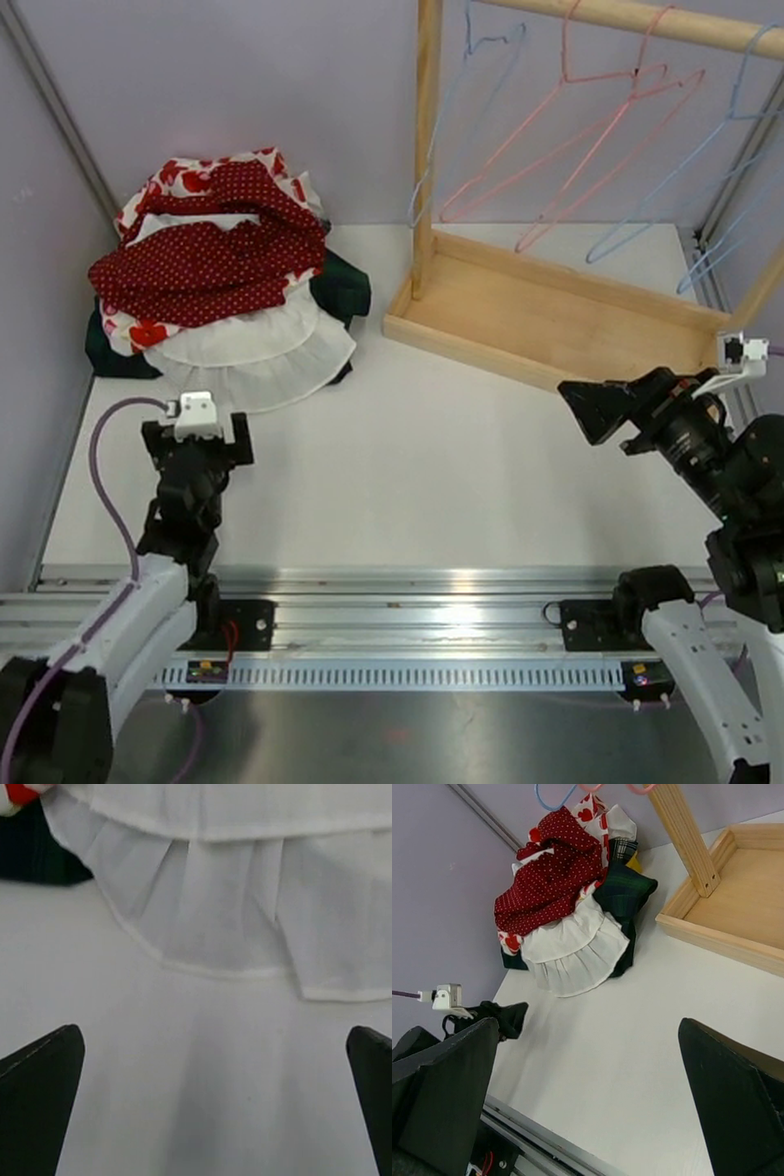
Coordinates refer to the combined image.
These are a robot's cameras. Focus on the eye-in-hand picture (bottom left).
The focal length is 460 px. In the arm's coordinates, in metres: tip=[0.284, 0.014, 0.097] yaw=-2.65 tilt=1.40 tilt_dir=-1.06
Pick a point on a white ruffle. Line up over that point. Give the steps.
White ruffle: pixel (340, 874)
Where the gripper would land: (243, 1115)
Offset right in the image ≈ 0.054 m
Offset up in the image ≈ 0.101 m
Image right, in the arm's axes = (cos(yaw), sin(yaw)) = (cos(-2.65), sin(-2.65)) = (-0.882, -0.472)
Image up, in the arm's axes = (-sin(yaw), cos(yaw)) = (0.472, -0.882)
Move = offset right × image right + offset up × image up = 0.054 × (-0.882, -0.472) + 0.101 × (0.472, -0.882) = (0.000, -0.115) m
Goal = tip + move = (0.284, 0.014) + (0.000, -0.115) = (0.284, -0.101) m
Length of the move = √(0.000² + (-0.115)²) = 0.115 m
Lined up before the move (within 0.02 m)? 0.115 ≥ 0.02, so no
